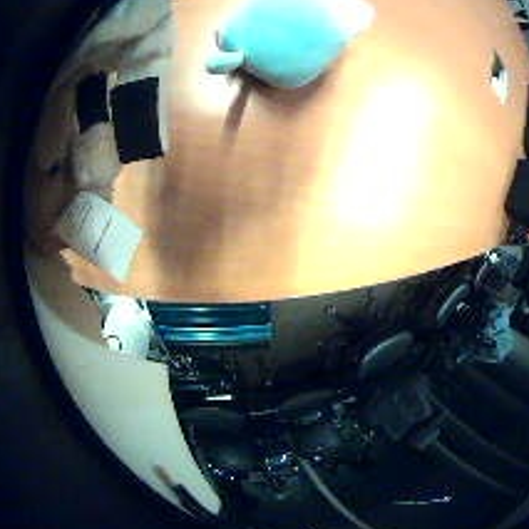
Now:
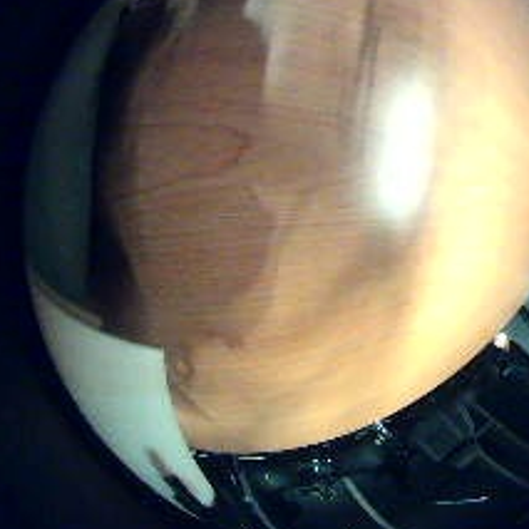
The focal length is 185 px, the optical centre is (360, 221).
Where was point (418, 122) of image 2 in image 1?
[399, 89]
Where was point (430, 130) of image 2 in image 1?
[402, 92]
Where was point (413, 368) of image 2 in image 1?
[389, 210]
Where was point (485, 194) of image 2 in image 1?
[421, 121]
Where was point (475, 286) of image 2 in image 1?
[420, 169]
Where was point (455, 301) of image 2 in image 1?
[410, 168]
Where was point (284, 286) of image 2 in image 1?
[362, 112]
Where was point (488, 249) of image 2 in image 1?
[425, 150]
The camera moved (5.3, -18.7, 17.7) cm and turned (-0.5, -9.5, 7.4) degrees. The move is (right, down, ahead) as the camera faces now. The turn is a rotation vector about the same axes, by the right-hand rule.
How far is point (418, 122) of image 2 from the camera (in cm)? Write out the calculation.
Match in image 1: (399, 89)
Lens distortion: too large to triangulate
Estimated depth ≈ 7.1 cm
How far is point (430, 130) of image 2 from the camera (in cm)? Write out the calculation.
Match in image 1: (402, 92)
Lens distortion: too large to triangulate
Estimated depth ≈ 7.5 cm
